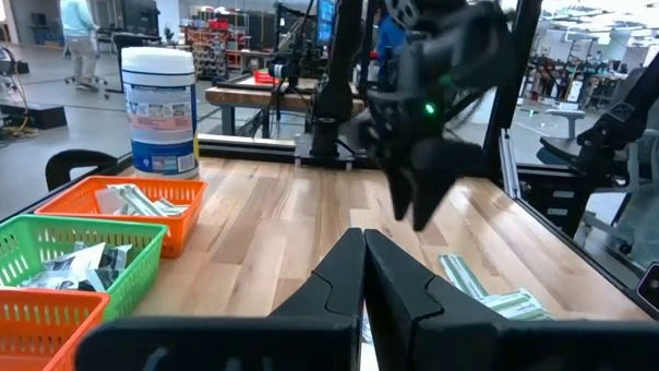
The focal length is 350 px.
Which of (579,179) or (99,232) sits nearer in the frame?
(99,232)

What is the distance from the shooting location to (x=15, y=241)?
1.153 feet

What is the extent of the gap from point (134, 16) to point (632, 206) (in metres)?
4.79

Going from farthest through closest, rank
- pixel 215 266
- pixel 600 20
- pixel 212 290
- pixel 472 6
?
pixel 600 20 → pixel 215 266 → pixel 212 290 → pixel 472 6

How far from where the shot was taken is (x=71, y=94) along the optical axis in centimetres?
507.8

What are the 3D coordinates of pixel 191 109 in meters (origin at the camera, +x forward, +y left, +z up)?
(0.612, 0.237, 0.130)

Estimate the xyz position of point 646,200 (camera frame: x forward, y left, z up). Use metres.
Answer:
(1.551, -1.432, -0.067)

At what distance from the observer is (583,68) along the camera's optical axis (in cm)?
361.8

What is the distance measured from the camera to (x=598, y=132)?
0.69 metres

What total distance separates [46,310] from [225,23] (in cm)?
453.3

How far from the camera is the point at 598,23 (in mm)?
3453

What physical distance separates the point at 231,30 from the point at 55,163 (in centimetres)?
411.9

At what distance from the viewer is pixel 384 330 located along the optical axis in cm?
7.8

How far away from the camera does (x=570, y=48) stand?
3642 millimetres

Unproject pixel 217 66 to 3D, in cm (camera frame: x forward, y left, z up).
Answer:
(428.5, 134.6, 143.9)

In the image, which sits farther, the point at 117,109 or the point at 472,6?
the point at 117,109

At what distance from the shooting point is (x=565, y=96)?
12.259 ft

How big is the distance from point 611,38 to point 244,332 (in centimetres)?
464.9

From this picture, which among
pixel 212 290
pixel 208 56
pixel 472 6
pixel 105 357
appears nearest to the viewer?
pixel 105 357

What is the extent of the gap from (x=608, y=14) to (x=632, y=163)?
12.366 feet

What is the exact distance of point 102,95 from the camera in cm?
515.0

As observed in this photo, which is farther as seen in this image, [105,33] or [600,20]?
[105,33]

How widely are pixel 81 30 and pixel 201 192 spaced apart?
4998 mm
